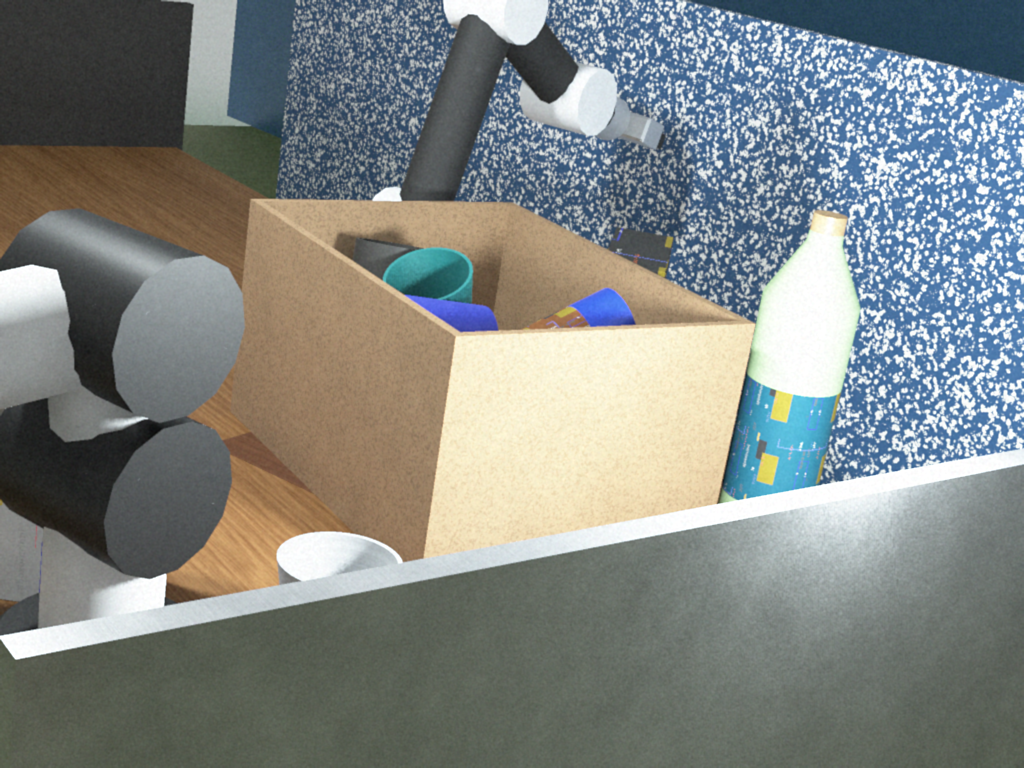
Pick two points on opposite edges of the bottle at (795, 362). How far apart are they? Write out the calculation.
Actual span ~ 8.5 cm
Opposite edges: (750, 352), (844, 373)
Apparent span = sqrt((844 - 750)**2 + (373 - 352)**2) = 96 px
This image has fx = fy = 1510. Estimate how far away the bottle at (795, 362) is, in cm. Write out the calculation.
Distance = focal length * actual span / apparent span = 1510 * 8.5 / 96 = 133.7 cm
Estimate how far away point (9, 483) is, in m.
0.962
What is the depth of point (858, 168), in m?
1.729
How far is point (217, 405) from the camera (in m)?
1.530
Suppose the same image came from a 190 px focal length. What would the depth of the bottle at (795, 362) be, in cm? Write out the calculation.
Distance = focal length * actual span / apparent span = 190 * 8.5 / 96 = 16.8 cm
